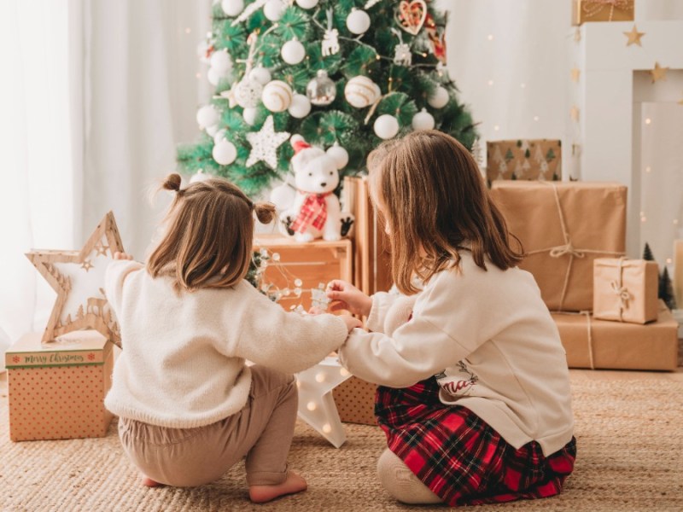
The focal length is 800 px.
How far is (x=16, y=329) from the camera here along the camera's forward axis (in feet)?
8.13

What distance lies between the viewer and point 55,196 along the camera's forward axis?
2.74 meters

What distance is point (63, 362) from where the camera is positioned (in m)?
1.71

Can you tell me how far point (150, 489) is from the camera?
147cm

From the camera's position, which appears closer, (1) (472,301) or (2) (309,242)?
(1) (472,301)

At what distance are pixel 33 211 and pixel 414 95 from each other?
1.32 meters

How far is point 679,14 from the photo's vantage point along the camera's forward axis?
2.94 metres

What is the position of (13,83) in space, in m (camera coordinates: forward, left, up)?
(2.45, 1.00, 0.53)

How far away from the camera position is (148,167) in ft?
10.2

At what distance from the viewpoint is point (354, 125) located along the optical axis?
7.97 feet

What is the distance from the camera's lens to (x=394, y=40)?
2.49m

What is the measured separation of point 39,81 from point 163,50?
0.56 m

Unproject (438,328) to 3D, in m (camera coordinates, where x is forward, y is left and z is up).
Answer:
(1.32, -0.16, -0.12)

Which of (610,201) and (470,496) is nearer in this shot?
(470,496)

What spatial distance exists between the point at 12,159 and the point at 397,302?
1477 mm

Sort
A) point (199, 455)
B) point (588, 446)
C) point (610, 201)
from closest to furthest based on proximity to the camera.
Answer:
point (199, 455) → point (588, 446) → point (610, 201)

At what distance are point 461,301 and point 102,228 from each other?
0.87 metres

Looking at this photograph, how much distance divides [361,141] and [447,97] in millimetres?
323

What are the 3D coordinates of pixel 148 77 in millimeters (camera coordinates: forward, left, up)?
(3070, 735, 683)

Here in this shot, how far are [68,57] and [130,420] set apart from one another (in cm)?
185

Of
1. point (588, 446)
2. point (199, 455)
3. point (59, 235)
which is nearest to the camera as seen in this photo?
point (199, 455)

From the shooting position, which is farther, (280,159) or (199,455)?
(280,159)

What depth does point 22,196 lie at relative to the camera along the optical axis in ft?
8.11
